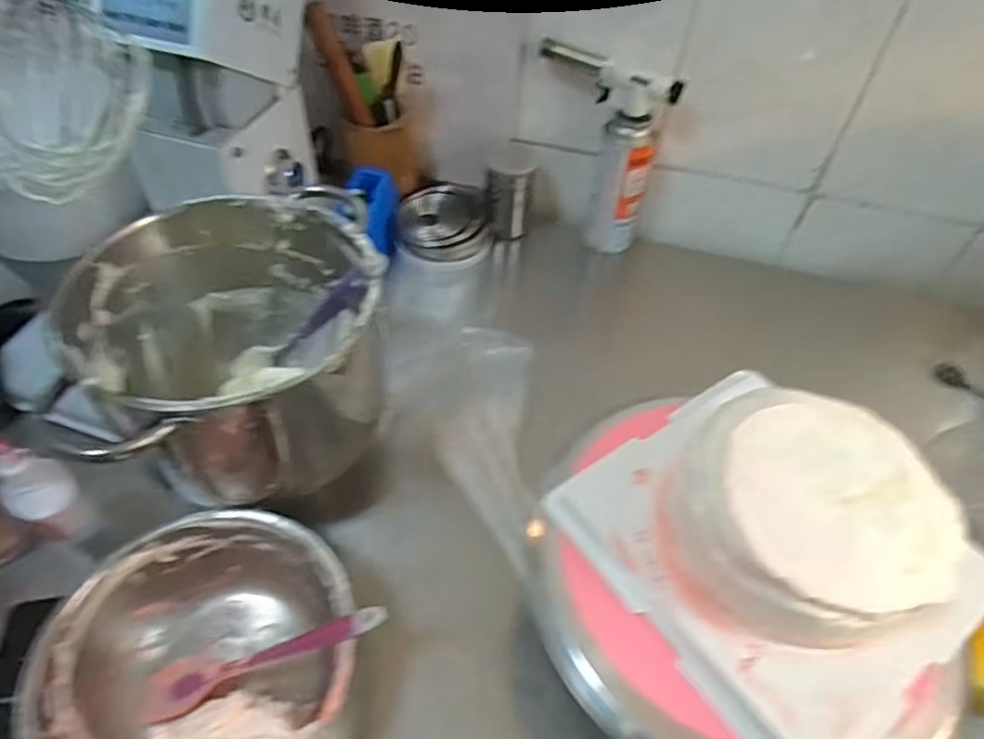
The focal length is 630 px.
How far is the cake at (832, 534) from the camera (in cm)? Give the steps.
Opposite edges: (658, 520), (966, 520)
Actual span ~ 19.5 cm
Span in the image = 966 - 658 = 308 px
Depth = focal length * actual span / span in the image = 630 * 19.5 / 308 = 39.9 cm
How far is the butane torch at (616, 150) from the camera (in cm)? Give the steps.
Opposite edges: (648, 71), (592, 248)
Actual span ~ 23.4 cm
Span in the image = sqrt((648 - 592)**2 + (248 - 71)**2) = 186 px
Depth = focal length * actual span / span in the image = 630 * 23.4 / 186 = 79.3 cm
